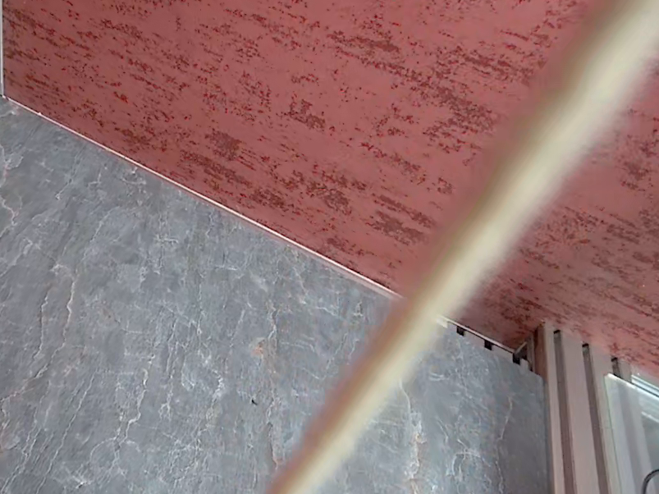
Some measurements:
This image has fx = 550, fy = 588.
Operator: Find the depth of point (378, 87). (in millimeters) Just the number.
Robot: 579
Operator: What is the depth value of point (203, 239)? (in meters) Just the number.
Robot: 0.572
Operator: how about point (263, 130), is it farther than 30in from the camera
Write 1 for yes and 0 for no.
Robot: 0
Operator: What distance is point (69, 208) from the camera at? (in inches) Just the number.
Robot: 20.5
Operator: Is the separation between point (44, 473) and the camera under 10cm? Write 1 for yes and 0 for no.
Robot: 0
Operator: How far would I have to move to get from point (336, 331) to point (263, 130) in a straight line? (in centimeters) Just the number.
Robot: 22.4
